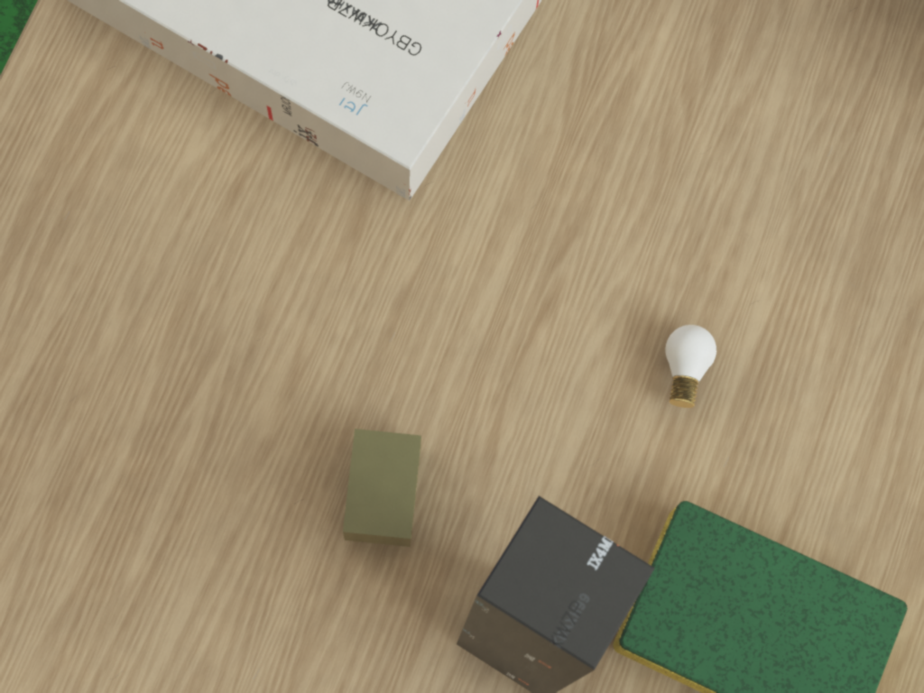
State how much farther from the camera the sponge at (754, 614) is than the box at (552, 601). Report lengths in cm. 16.1 cm
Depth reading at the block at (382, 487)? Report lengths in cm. 68.9 cm
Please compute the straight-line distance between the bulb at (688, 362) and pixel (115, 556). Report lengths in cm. 26.9 cm
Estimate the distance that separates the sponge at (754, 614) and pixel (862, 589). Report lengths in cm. 4.8 cm
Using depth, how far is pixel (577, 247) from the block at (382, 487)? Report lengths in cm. 15.1 cm
